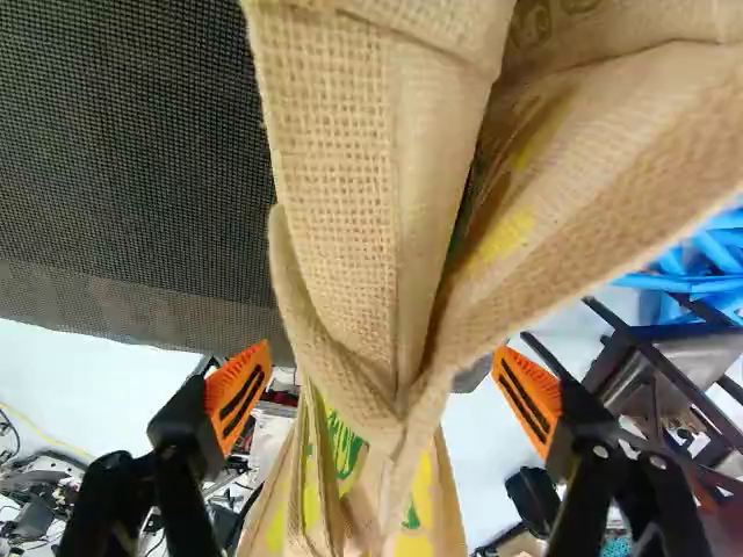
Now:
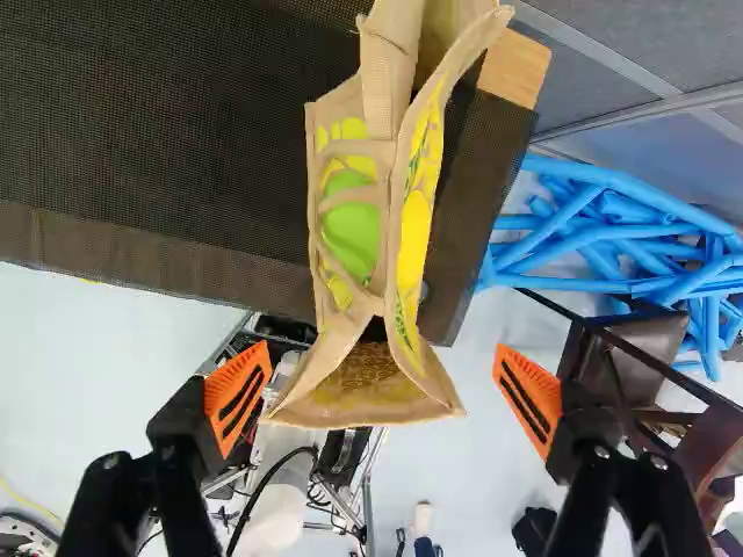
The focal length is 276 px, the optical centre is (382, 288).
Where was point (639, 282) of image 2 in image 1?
[702, 280]
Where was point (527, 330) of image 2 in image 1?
[557, 317]
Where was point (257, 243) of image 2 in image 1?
[216, 285]
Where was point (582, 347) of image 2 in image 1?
[620, 361]
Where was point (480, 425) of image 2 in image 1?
[487, 401]
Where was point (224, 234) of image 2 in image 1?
[170, 275]
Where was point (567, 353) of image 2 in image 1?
[600, 362]
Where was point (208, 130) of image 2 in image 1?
[114, 126]
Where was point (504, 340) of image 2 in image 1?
[526, 326]
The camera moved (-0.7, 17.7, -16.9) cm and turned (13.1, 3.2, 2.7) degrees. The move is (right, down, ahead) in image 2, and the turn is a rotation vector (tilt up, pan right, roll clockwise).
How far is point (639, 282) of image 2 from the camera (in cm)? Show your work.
Match in image 1: (702, 280)
Lens distortion: too large to triangulate
Estimated depth ≈ 120.1 cm
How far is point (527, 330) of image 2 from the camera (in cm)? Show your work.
Match in image 1: (557, 317)
Lens distortion: small
Corrected for the turn = (557, 317) rotated by (-13.1, -3.2, -2.7) degrees = (546, 373)
Parallax in y = 373 − 330 = 43 px
Pixels from centre = 373 − 288 = 85 px
Depth = (focal length × move down − pixels from centre × move ahead) ÷ parallax = (276 × 17.7 − 85 × (-16.9)) ÷ 43 = (4885.2 − (-1436.5)) ÷ 43 = 6321.7 ÷ 43 = 147.0 cm
